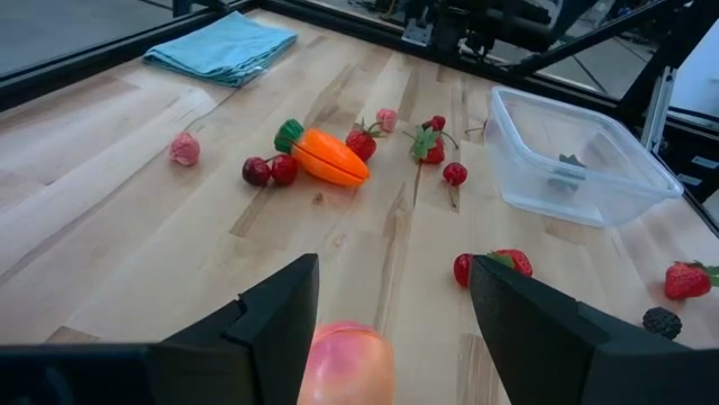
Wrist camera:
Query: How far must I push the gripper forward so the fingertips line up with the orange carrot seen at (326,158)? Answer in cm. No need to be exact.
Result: 24 centimeters from the fingertips.
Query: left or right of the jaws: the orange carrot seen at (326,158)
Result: Left, judging by the image.
